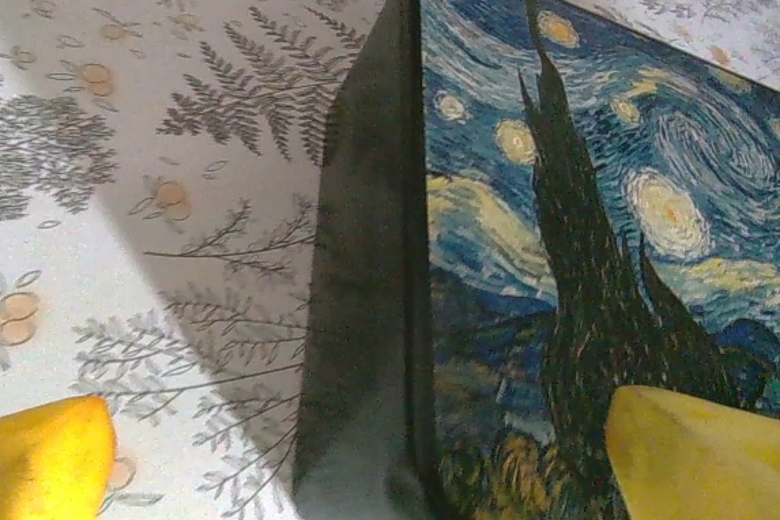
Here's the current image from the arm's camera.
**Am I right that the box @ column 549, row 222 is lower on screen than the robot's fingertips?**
no

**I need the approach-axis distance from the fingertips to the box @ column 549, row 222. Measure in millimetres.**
55 mm

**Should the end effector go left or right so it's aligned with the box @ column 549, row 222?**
right

